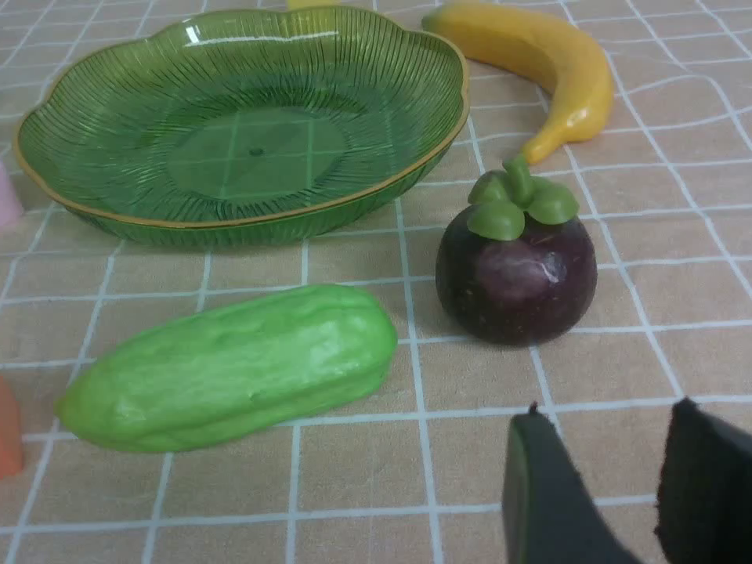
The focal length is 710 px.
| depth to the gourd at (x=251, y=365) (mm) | 244 |
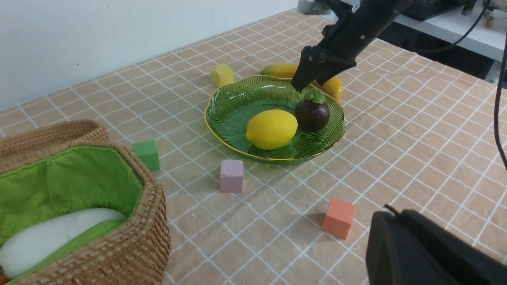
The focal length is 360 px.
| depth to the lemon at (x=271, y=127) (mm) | 575 |
